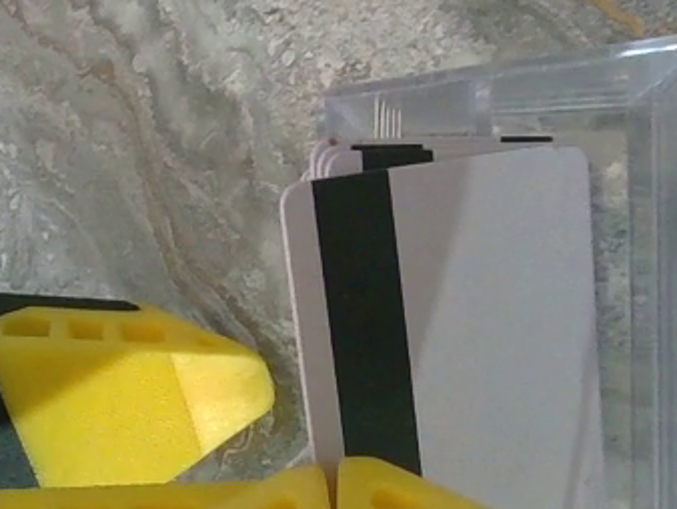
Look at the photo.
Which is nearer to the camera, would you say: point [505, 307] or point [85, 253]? Point [505, 307] is the nearer one.
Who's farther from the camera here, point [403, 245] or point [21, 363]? Point [21, 363] lies farther out.
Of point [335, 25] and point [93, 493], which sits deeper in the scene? Looks like point [335, 25].
